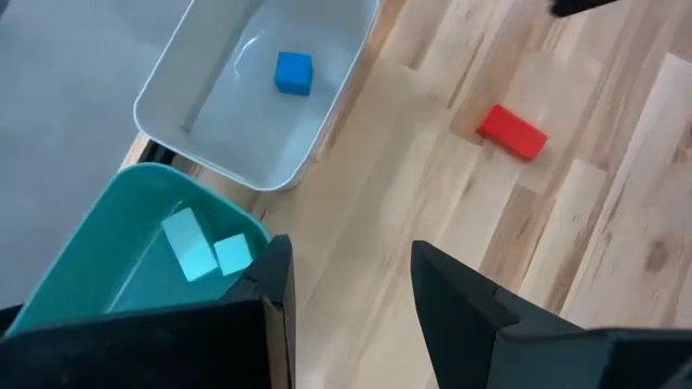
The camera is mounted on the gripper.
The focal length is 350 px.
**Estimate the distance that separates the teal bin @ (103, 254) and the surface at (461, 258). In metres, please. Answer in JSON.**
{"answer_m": 0.320}

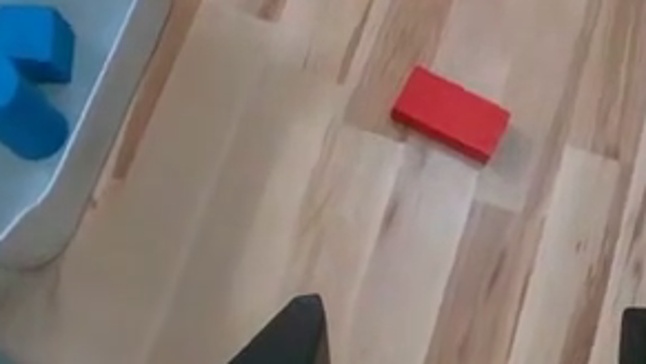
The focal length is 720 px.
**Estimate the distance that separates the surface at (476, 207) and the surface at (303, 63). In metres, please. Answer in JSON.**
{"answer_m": 0.126}

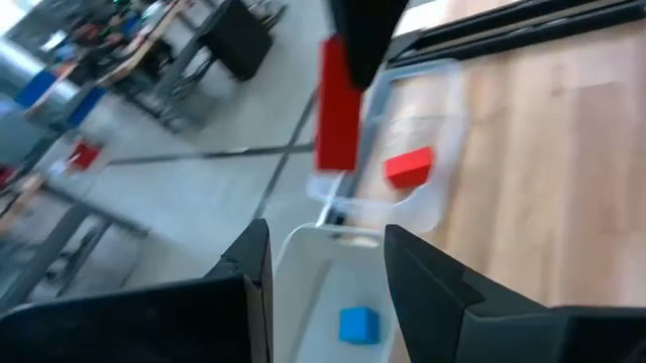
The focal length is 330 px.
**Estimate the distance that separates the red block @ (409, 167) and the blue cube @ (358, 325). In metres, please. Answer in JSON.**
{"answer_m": 0.182}

